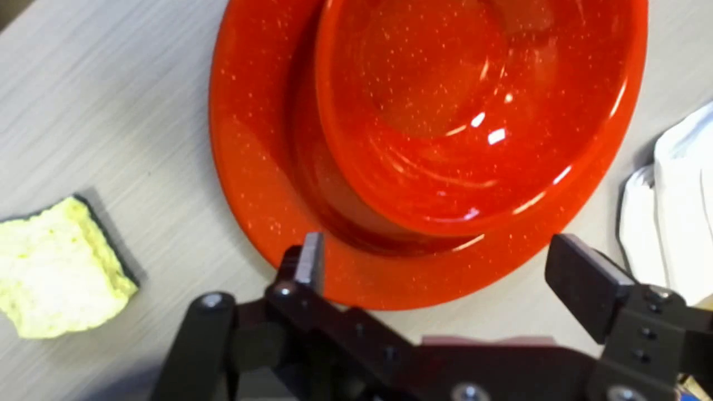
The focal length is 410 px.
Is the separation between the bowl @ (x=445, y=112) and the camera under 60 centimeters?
yes

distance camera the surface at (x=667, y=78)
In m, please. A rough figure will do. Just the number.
0.30

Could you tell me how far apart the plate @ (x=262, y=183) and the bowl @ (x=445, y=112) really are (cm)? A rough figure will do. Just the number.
12

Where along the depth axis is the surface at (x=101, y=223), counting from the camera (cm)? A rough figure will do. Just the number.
21

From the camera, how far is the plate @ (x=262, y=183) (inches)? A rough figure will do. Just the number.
8

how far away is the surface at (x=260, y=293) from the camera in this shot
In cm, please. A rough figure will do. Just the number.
26

